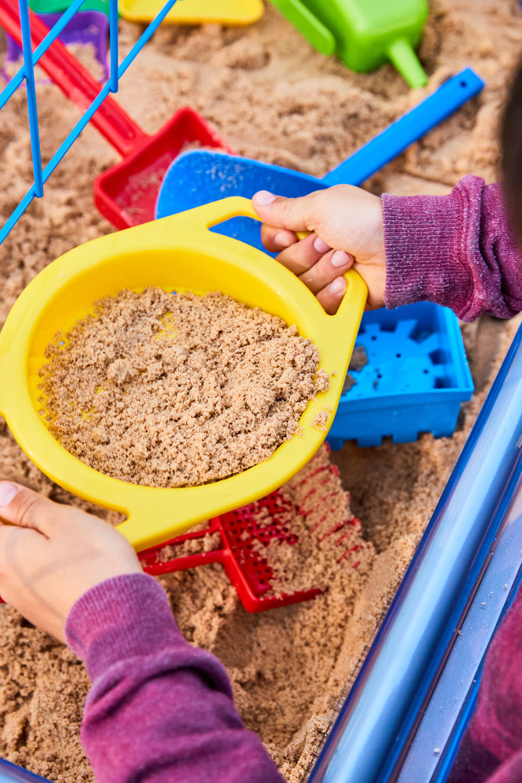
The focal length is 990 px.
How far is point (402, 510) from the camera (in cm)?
54.8
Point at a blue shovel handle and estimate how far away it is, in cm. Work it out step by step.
Location: (407, 129)
Edges: (327, 184), (477, 76)
Span in the image = √((477 − 327)² + (184 − 76)²) = 185 px
Actual span ≈ 12.0 cm
Distance from the camera = focal length × actual span ÷ span in the image = 990 × 12.0 ÷ 185 = 64.2 cm
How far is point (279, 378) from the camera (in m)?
0.46
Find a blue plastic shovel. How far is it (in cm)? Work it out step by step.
Location: (257, 176)
Edges: (156, 211), (482, 87)
Span in the image = √((482 − 156)² + (211 − 87)²) = 349 px
Actual span ≈ 20.2 cm
Distance from the camera = focal length × actual span ÷ span in the image = 990 × 20.2 ÷ 349 = 57.3 cm
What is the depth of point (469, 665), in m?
0.41
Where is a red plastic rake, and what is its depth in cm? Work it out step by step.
Location: (239, 552)
Edges: (139, 553), (297, 541)
Span in the image = √((297 − 139)² + (553 − 541)²) = 158 px
Actual span ≈ 8.4 cm
Distance from the camera = focal length × actual span ÷ span in the image = 990 × 8.4 ÷ 158 = 52.6 cm
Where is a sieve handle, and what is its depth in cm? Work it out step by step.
Location: (249, 211)
Edges: (207, 203), (363, 308)
Span in the image = √((363 − 207)² + (308 − 203)²) = 188 px
Actual span ≈ 9.4 cm
Distance from the camera = focal length × actual span ÷ span in the image = 990 × 9.4 ÷ 188 = 49.5 cm
